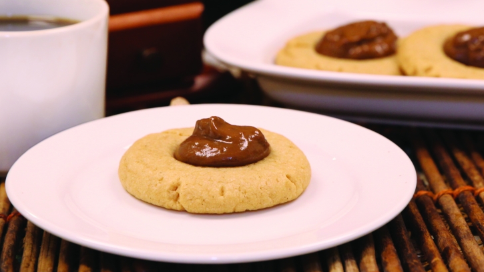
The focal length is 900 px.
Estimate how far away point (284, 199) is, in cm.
35.4
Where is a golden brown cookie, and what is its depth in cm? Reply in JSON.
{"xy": [211, 183], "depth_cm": 34.8}
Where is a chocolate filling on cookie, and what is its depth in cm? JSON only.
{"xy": [222, 145], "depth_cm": 36.2}
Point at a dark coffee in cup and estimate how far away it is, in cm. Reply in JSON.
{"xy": [11, 23], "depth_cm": 42.1}
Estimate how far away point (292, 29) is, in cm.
55.6
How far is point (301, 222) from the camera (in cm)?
34.5
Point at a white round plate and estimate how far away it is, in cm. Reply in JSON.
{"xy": [162, 234], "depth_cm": 33.5}
